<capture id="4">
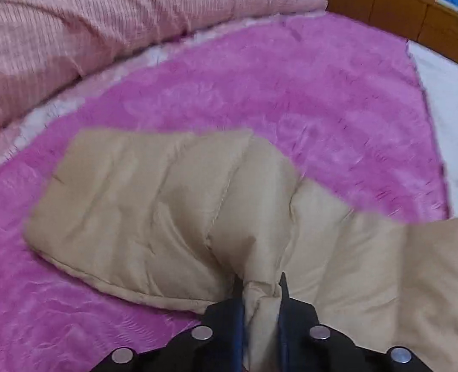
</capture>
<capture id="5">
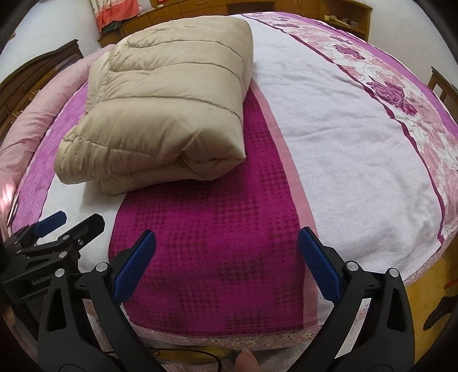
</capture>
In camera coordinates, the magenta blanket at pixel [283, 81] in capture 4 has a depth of 316 mm.
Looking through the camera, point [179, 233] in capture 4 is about 127 mm away.
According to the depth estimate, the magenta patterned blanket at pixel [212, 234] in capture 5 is 132 mm from the camera.
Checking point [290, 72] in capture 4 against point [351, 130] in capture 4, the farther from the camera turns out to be point [290, 72] in capture 4.
